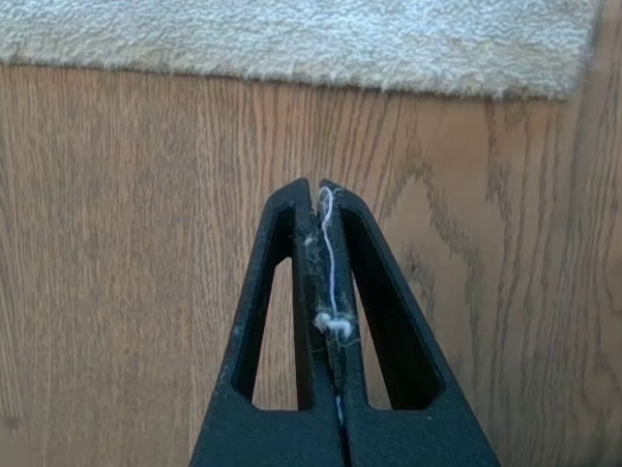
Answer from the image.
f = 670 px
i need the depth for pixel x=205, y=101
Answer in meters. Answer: 0.422 m
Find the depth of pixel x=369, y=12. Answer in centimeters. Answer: 38.8 cm
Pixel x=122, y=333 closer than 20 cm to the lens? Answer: Nope
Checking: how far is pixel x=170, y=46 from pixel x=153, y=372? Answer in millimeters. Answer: 245 mm
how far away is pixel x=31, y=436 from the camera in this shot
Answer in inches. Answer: 20.6 in
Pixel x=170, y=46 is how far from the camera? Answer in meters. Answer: 0.396 m
